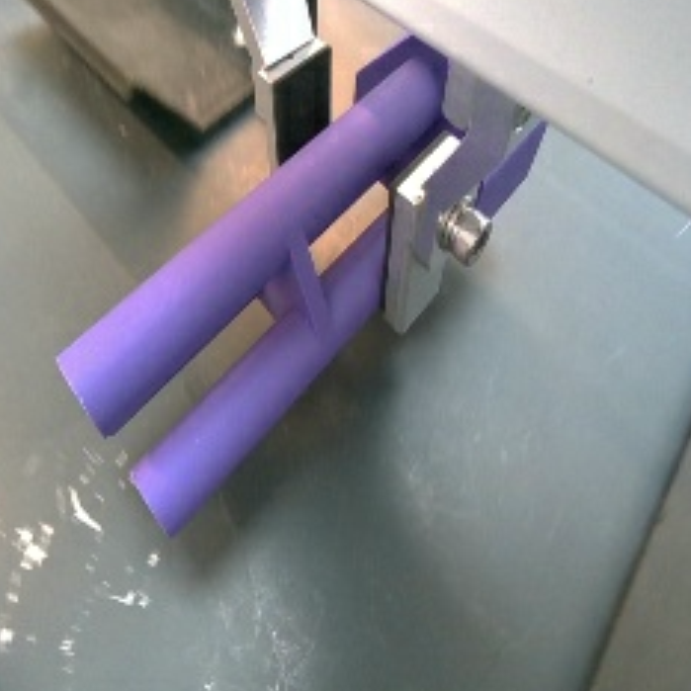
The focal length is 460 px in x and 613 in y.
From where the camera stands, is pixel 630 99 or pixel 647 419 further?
pixel 647 419

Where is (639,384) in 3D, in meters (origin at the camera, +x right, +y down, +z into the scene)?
(0.108, 0.011, 0.173)

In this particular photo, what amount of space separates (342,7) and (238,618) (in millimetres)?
246

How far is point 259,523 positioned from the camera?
0.468 ft

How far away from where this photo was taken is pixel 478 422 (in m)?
0.162

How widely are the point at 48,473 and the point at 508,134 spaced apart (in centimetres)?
15.0

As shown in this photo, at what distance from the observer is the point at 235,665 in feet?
0.415

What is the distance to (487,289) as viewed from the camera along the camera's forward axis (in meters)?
0.187

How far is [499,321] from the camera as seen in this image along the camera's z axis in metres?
0.180

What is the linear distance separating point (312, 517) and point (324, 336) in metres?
0.050

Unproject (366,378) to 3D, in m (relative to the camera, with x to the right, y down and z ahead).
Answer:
(0.007, 0.009, 0.166)

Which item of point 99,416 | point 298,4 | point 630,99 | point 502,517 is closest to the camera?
point 630,99

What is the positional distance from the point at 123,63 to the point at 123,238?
57 millimetres

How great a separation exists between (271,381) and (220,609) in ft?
0.187

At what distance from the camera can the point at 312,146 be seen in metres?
0.113

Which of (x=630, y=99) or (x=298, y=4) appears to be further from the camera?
(x=298, y=4)

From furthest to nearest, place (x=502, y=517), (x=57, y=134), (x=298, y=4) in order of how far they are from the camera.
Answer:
(x=57, y=134) > (x=502, y=517) > (x=298, y=4)

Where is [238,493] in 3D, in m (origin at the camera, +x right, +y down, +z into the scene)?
(-0.034, 0.035, 0.146)

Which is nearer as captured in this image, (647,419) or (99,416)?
(99,416)

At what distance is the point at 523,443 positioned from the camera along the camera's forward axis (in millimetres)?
160

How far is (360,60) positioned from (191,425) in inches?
7.60

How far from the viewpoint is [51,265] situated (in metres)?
0.176

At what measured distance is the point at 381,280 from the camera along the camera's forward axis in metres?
0.131
